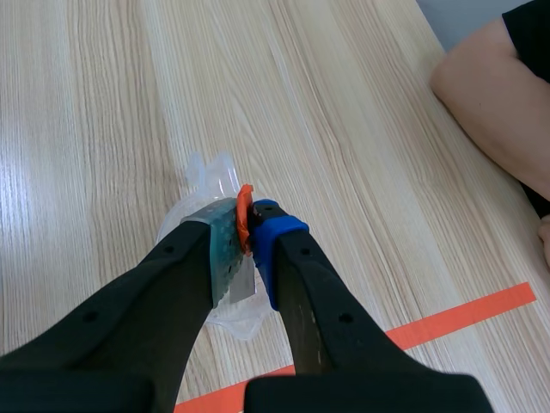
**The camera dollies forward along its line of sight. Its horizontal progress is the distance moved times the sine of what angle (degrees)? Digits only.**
24

